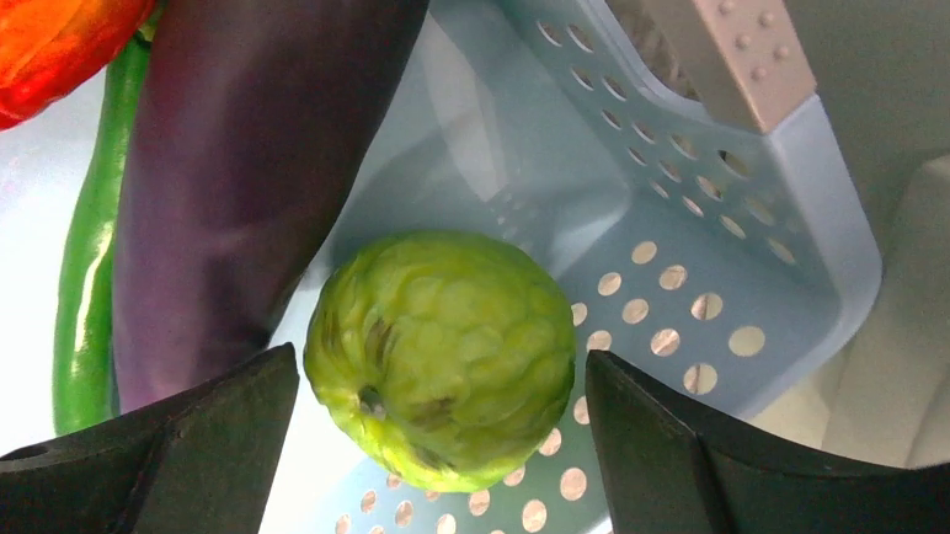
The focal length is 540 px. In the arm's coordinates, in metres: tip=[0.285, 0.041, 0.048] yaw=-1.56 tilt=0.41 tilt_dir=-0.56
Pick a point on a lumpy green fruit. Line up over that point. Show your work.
Lumpy green fruit: pixel (442, 357)
Going straight down, the gripper lands at: (441, 359)
Offset right in the image ≈ -0.005 m
Offset up in the image ≈ 0.022 m
Image right, in the arm's axes = (cos(yaw), sin(yaw)) = (cos(-1.56), sin(-1.56)) = (0.011, -1.000)
Image up, in the arm's axes = (-sin(yaw), cos(yaw)) = (1.000, 0.011)
Move = offset right * image right + offset up * image up = -0.005 * (0.011, -1.000) + 0.022 * (1.000, 0.011) = (0.022, 0.005) m
New position = tip + move = (0.285, 0.041) + (0.022, 0.005) = (0.307, 0.046) m
Distance to move = sqrt(0.022^2 + 0.005^2) = 0.023 m
Lined up to begin with (within 0.02 m)? 0.023 >= 0.02, so no
